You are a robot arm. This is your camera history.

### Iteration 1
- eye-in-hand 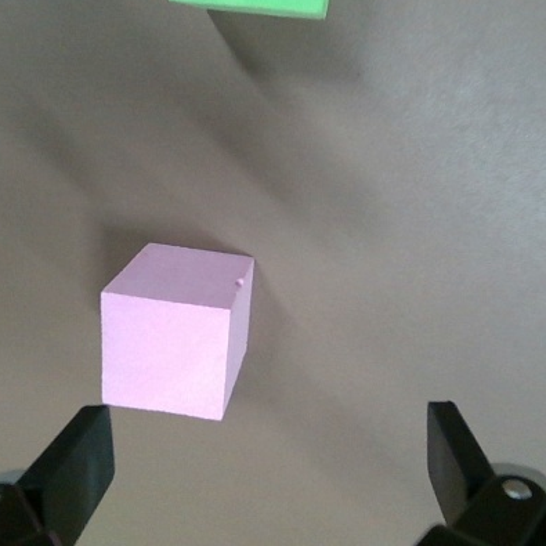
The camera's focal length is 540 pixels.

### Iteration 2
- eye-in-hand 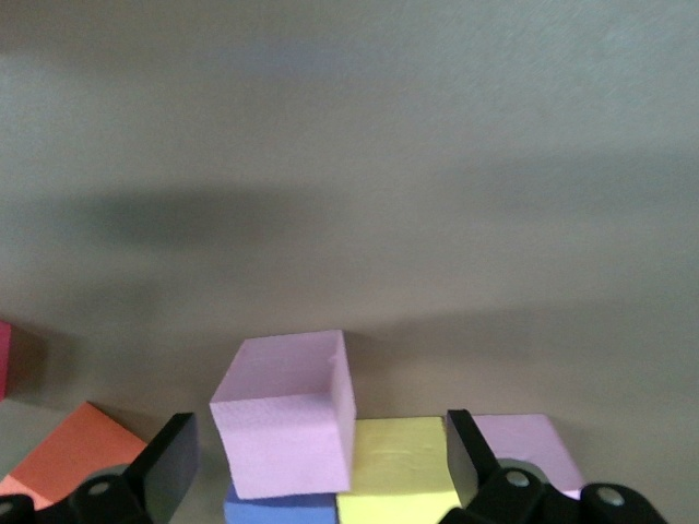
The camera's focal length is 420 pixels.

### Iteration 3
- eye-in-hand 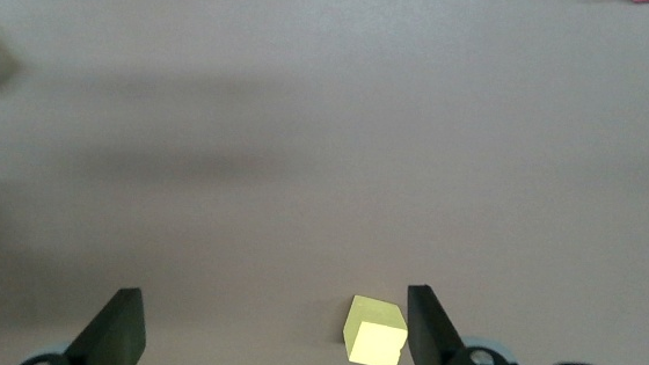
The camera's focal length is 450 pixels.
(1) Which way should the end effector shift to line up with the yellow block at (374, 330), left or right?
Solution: Right.
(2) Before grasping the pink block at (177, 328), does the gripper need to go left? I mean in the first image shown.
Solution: Yes.
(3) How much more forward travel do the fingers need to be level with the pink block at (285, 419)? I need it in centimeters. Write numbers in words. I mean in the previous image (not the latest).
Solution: Three centimetres.
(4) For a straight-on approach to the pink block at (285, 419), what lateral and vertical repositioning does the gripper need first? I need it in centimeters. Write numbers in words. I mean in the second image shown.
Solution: Left by two centimetres and down by two centimetres.
